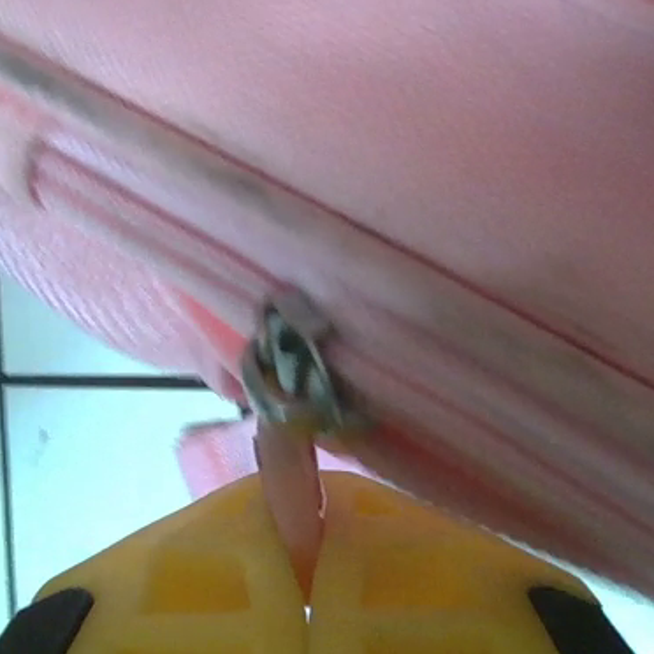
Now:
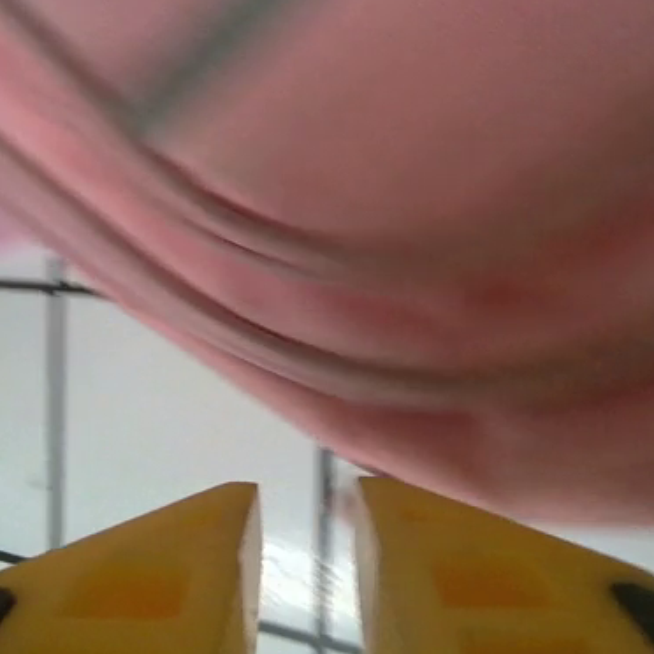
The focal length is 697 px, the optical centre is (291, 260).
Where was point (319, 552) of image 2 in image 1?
out of view
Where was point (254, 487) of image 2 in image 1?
on the gripper
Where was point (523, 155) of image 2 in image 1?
out of view
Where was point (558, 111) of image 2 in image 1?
out of view
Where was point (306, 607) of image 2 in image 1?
out of view
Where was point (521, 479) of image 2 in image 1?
out of view
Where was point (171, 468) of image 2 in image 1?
hidden
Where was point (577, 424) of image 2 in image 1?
out of view
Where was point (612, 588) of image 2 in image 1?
on the gripper
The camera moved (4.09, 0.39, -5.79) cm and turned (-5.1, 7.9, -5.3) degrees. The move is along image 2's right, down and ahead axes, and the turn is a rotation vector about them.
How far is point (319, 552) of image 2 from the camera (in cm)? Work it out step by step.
In image 1: out of view, so can't triangulate
Estimated depth ≈ 20.4 cm
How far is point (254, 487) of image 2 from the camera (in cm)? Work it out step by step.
In image 1: it moves with the camera, so can't triangulate
Estimated depth ≈ 8.8 cm
